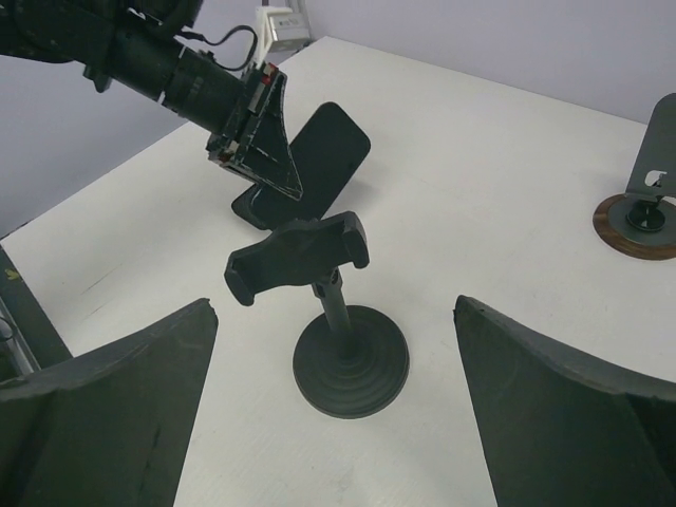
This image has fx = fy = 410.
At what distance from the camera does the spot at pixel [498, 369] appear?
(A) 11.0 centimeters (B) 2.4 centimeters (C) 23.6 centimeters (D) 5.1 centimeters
A
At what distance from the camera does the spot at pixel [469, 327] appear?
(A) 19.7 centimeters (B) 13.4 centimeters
B
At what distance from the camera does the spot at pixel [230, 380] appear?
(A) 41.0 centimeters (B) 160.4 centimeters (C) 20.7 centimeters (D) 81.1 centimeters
A
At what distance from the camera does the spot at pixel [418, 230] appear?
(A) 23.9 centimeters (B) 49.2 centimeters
B
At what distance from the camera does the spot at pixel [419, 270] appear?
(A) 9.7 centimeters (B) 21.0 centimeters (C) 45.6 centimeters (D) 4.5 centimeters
C
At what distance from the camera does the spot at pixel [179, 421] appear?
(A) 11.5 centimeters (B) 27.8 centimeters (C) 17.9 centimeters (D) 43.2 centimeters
A
